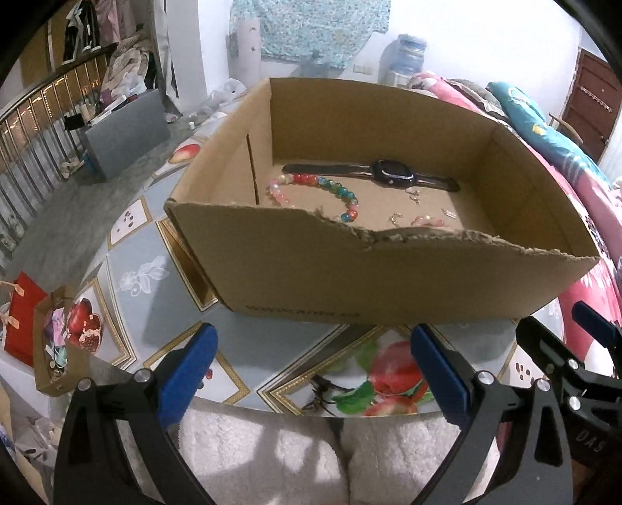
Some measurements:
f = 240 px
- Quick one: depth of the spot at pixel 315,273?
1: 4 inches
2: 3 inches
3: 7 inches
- 1
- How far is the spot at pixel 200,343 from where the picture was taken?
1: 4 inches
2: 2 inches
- 1
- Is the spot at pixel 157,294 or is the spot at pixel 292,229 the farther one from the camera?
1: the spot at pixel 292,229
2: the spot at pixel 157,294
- 2
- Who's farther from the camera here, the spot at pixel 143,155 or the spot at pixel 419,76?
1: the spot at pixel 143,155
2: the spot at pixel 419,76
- 1
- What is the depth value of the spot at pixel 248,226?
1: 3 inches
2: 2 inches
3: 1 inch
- 1
